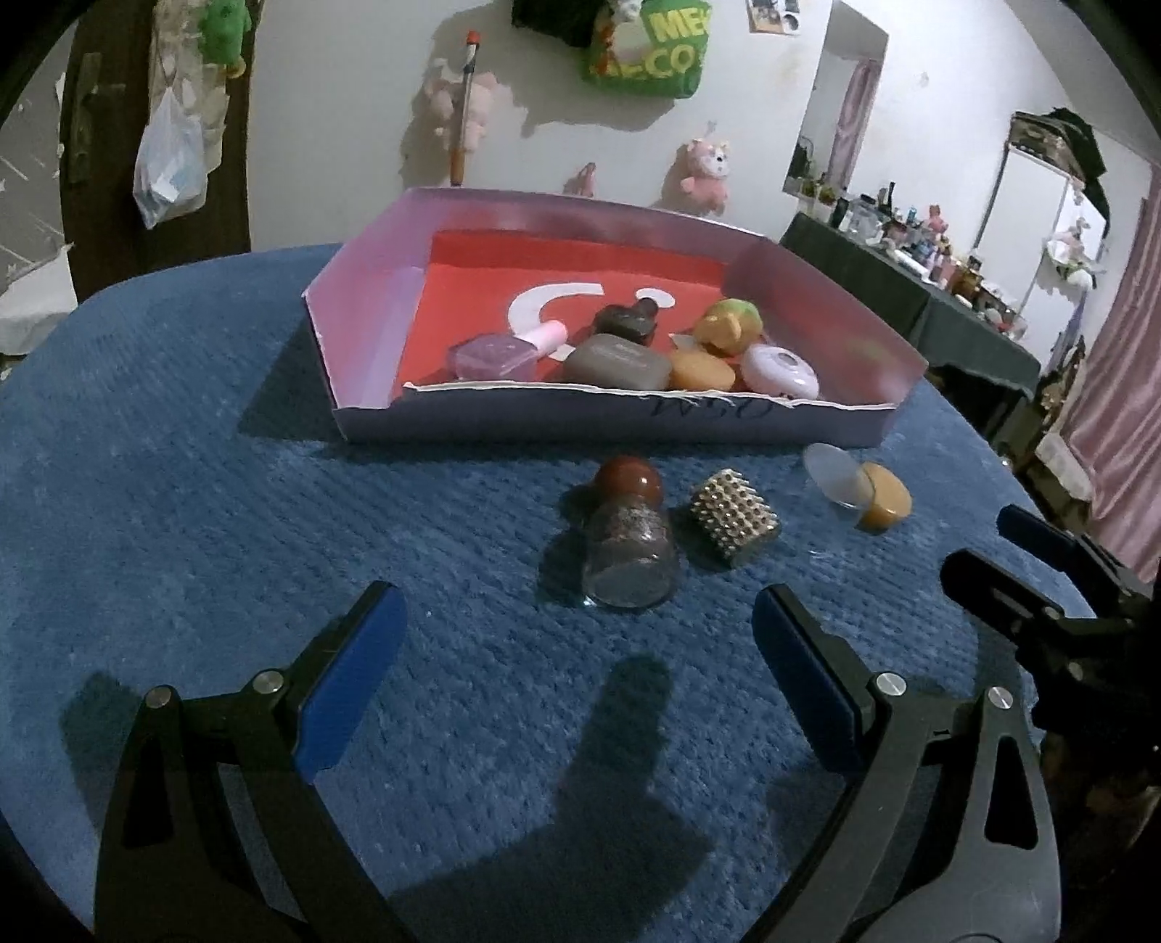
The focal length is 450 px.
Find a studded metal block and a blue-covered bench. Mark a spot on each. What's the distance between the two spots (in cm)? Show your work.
Studded metal block: pixel (735, 521), depth ~ 15.2 cm
Blue-covered bench: pixel (218, 472), depth ~ 14.5 cm
Offset in the image plane ~ 20.9 cm
Depth offset = 15.2 - 14.5 = 0.7 cm
Distance = sqrt(offset in the image plane**2 + depth offset**2) = sqrt(20.9**2 + 0.7**2) = 20.9 cm
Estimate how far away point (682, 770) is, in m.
0.102
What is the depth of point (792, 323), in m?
0.325
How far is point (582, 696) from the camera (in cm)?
11.7
